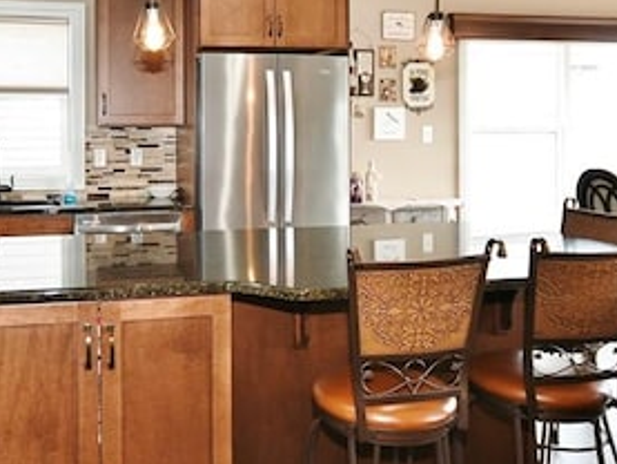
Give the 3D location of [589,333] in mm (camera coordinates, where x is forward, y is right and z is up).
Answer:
(2180, 758, -267)

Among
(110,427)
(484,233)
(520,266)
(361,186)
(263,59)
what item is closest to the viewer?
(110,427)

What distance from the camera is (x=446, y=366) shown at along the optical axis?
2.29m

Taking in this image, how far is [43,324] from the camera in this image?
182cm

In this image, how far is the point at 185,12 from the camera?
4006 mm

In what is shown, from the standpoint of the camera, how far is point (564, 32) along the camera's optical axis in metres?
5.44

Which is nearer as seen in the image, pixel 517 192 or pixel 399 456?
pixel 399 456

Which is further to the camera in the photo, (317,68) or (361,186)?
(361,186)

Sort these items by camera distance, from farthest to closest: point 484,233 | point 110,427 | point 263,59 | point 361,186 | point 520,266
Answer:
1. point 361,186
2. point 263,59
3. point 484,233
4. point 520,266
5. point 110,427

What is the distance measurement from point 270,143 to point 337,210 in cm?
58

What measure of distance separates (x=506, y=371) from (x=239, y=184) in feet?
6.79

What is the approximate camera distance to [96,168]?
4345 mm

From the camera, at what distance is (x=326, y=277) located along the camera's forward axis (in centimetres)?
206

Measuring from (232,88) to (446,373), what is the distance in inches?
87.3

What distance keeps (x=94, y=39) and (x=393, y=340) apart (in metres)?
3.17

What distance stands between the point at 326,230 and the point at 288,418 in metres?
0.83

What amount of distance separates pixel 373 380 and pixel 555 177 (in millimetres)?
4191

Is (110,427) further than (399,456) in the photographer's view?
No

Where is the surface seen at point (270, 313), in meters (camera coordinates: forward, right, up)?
(2.39, -0.14, -0.27)

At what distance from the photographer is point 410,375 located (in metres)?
2.10

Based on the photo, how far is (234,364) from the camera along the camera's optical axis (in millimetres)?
2376

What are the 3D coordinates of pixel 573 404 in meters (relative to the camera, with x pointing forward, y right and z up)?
(2.25, 0.73, -0.48)

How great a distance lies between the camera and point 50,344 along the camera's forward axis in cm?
184
